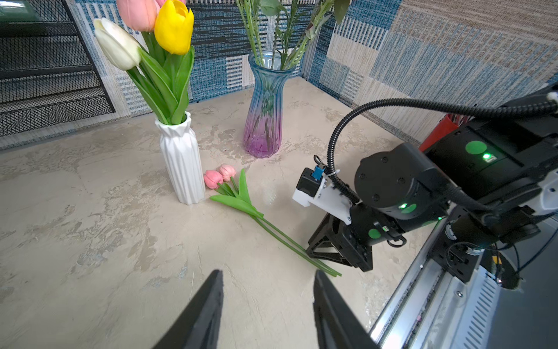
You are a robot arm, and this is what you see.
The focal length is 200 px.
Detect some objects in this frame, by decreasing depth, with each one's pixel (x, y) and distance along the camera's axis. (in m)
- blue purple glass vase: [262, 135]; 0.488 m
- pink tulip: [227, 171]; 0.438 m
- pink tulip: [211, 178]; 0.419 m
- white ceramic vase: [178, 144]; 0.305 m
- white tulip: [121, 48]; 0.186 m
- yellow tulip: [173, 29]; 0.173 m

